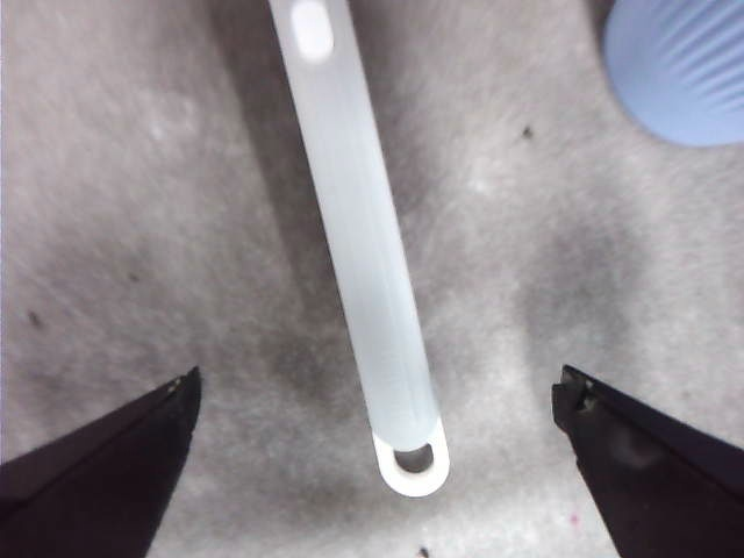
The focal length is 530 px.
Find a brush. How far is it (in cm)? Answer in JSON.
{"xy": [355, 233], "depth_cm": 13.2}
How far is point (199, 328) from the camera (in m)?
0.146
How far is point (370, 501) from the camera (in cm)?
14.7
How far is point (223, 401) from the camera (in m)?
0.145
